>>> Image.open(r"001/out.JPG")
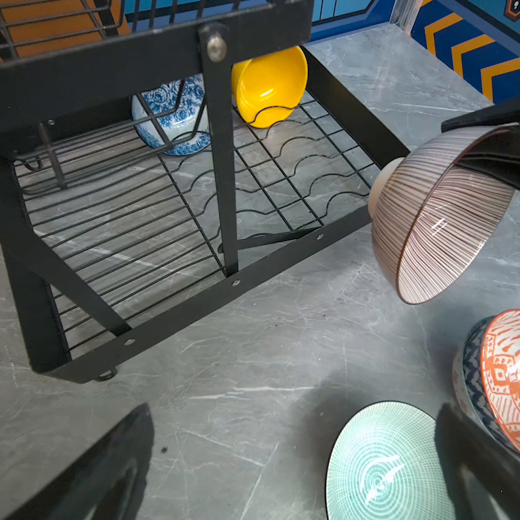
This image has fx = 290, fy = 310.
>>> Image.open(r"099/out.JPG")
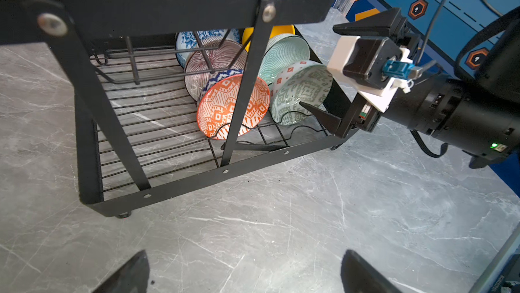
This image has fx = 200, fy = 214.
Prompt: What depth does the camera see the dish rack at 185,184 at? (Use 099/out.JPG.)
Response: 26.3 centimetres

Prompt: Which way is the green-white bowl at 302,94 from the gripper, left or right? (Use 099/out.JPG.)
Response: right

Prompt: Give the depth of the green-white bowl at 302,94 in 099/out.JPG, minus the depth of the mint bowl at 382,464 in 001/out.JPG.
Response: 10.6 centimetres

